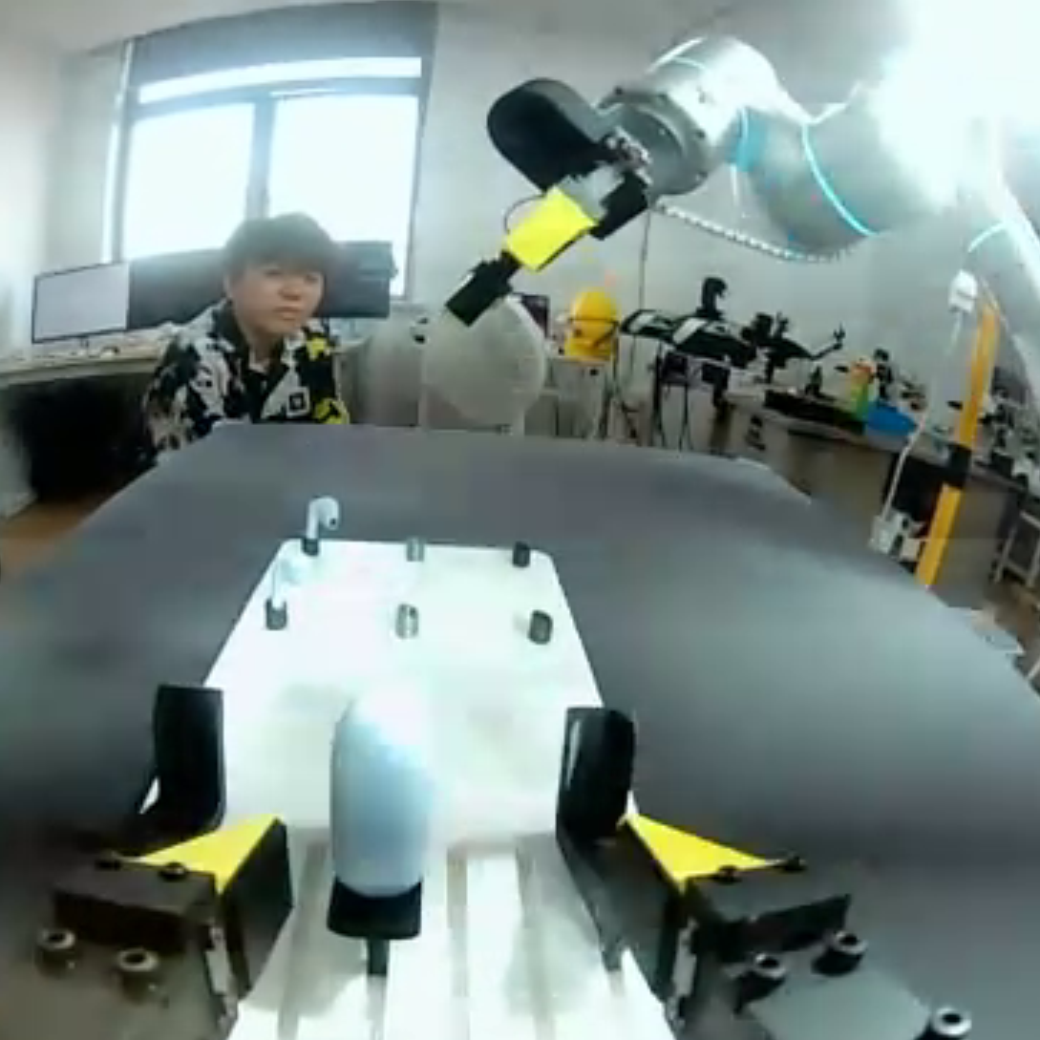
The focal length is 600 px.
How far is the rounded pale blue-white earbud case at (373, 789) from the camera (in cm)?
12.7
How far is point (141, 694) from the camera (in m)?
0.226
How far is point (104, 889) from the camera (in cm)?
6.4
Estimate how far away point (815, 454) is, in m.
1.327
